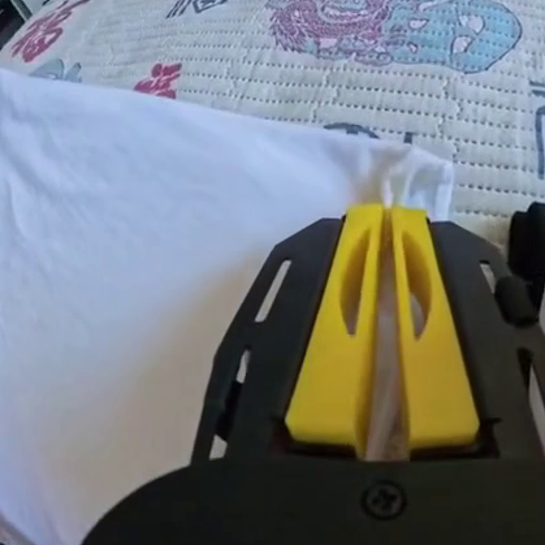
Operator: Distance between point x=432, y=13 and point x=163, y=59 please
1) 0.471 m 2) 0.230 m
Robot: 2) 0.230 m
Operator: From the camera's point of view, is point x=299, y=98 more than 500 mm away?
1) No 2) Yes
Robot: 1) No
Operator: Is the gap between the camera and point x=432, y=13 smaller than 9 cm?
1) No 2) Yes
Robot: 1) No
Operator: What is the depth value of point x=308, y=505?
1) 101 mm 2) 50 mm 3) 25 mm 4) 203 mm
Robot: 2) 50 mm
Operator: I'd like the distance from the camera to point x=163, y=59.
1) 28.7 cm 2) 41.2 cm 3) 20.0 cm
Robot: 1) 28.7 cm
